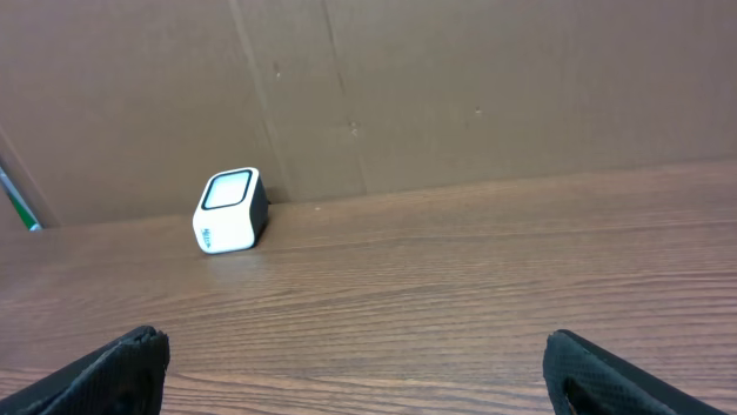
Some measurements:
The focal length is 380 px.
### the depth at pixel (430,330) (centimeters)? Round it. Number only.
35

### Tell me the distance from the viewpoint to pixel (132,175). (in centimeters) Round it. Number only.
77

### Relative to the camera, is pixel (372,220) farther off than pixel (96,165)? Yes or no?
No.

